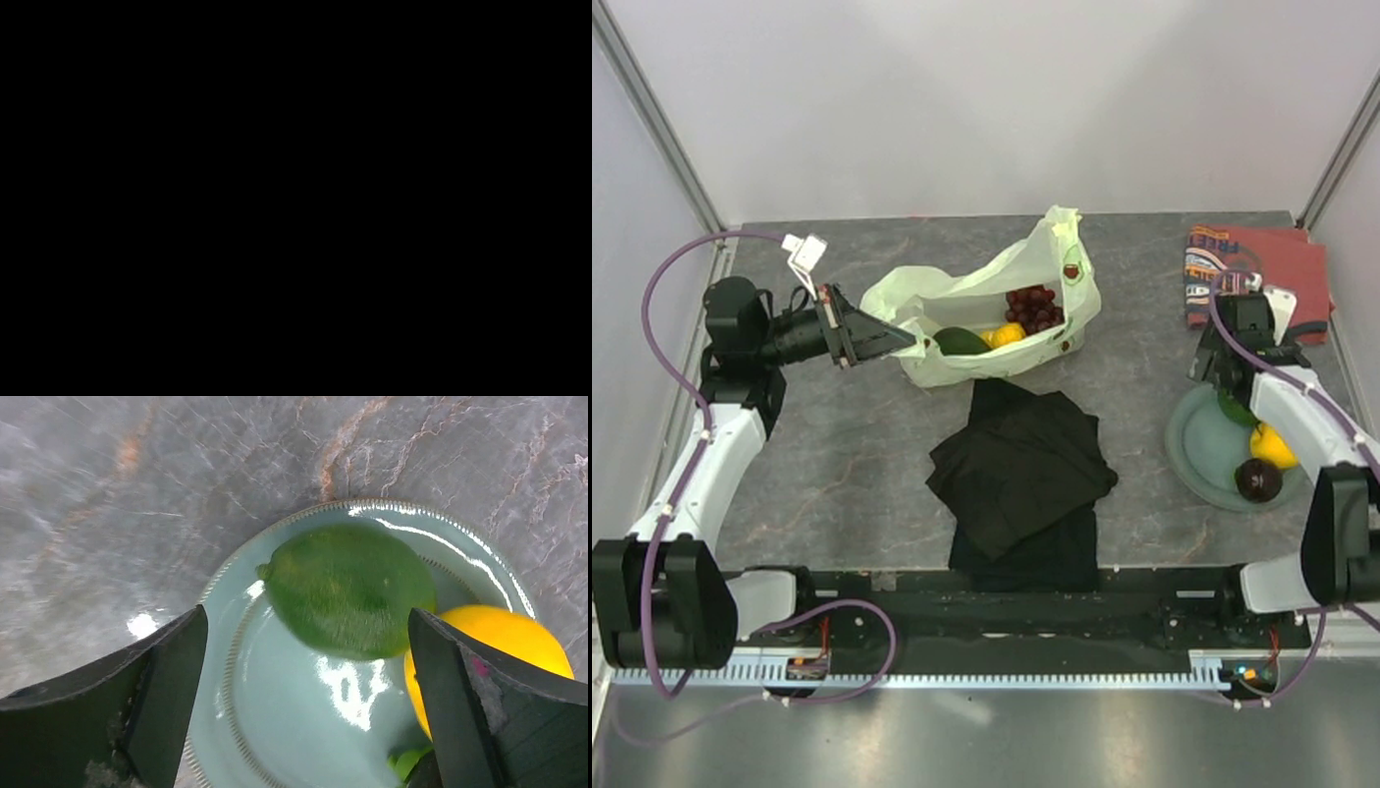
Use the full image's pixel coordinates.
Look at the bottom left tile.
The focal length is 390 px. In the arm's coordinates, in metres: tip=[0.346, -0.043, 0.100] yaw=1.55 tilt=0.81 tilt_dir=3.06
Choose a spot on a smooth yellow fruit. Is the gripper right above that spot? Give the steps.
Smooth yellow fruit: at (507, 634)
Going straight down, the gripper lands at: (304, 611)
Error right in the image ≈ 0.092 m
Error up in the image ≈ -0.012 m
Image right, in the arm's axes = (cos(yaw), sin(yaw)) = (cos(1.55), sin(1.55)) = (0.021, 1.000)
Image up, in the arm's axes = (-sin(yaw), cos(yaw)) = (-1.000, 0.021)
Move = error right × image right + error up × image up = 0.092 × (0.021, 1.000) + (-0.012) × (-1.000, 0.021) = (0.014, 0.092) m
Target = tip + move = (0.346, -0.043) + (0.014, 0.092) = (0.360, 0.049) m
Length of the move = √(0.014² + 0.092²) = 0.093 m
Lined up (within 0.02 m)? 0.093 ≥ 0.02, so no
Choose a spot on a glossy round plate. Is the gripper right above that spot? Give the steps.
Glossy round plate: at (280, 716)
Going straight down, the gripper lands at: (304, 611)
Error right in the image ≈ -0.011 m
Error up in the image ≈ -0.075 m
Image right, in the arm's axes = (cos(yaw), sin(yaw)) = (cos(1.55), sin(1.55)) = (0.021, 1.000)
Image up, in the arm's axes = (-sin(yaw), cos(yaw)) = (-1.000, 0.021)
Move = error right × image right + error up × image up = -0.011 × (0.021, 1.000) + (-0.075) × (-1.000, 0.021) = (0.075, -0.013) m
Target = tip + move = (0.346, -0.043) + (0.075, -0.013) = (0.421, -0.056) m
Length of the move = √(0.075² + (-0.013)²) = 0.076 m
Lined up (within 0.02 m)? 0.076 ≥ 0.02, so no
